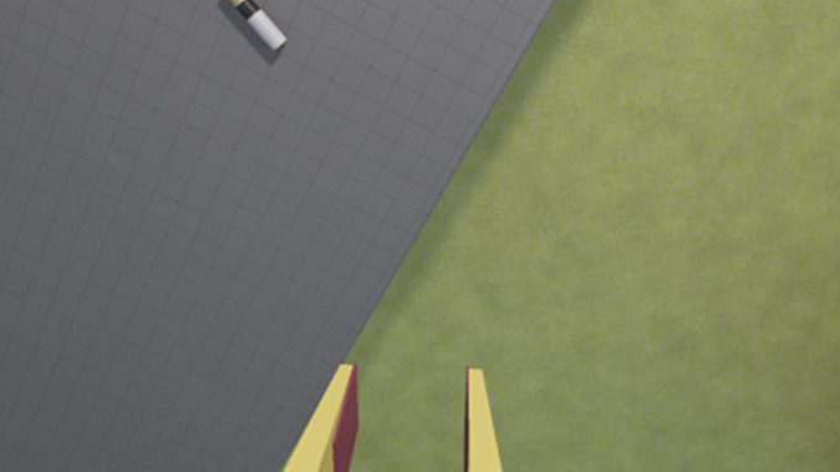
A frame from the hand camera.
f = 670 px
[INFO] pre-approach end effector alignment for the battery: 114 mm to the left; 47 mm up
[INFO] the surface at 179,85 side relative to gripper (left/right): left
[INFO] the surface at 345,158 forward distance from tips along the gripper's pointing direction: 287 mm
[INFO] the surface at 345,158 L/R of the jaws: left
